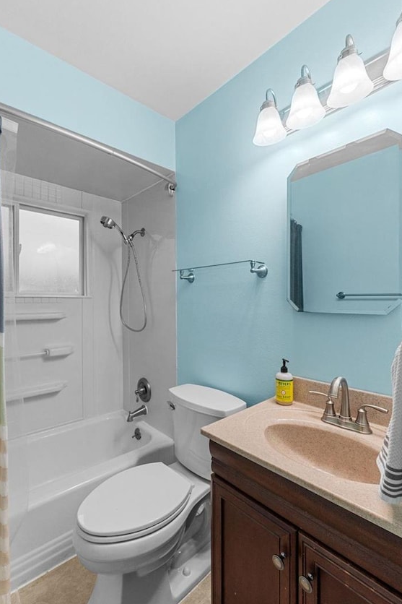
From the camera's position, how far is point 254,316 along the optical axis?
1.41m

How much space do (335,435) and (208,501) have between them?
0.84 meters

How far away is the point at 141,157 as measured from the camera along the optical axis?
1.70 metres

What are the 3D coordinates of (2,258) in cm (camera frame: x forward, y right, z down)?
(115, -81, -18)

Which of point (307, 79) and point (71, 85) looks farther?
point (71, 85)

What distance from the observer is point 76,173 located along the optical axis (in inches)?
74.1

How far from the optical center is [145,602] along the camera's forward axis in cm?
117

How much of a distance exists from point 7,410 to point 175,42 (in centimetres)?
177

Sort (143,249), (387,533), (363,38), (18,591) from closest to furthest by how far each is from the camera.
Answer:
(387,533) → (363,38) → (18,591) → (143,249)

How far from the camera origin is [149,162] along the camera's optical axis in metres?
1.74

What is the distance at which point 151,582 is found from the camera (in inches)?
47.6

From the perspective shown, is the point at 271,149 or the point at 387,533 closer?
the point at 387,533

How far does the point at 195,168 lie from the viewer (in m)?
1.72

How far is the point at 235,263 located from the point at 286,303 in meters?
0.35

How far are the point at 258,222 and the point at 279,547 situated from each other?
47.8 inches

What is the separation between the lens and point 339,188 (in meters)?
1.13

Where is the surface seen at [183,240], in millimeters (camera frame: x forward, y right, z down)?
(1809, -111, -384)

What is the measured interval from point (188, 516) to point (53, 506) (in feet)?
2.31

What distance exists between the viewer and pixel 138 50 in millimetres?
1346

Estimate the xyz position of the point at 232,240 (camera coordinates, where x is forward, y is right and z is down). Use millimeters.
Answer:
(1513, 161, -319)

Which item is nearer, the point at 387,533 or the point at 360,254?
the point at 387,533

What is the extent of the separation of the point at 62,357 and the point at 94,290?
22.7 inches

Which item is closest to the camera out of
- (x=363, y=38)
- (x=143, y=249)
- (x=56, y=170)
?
(x=363, y=38)
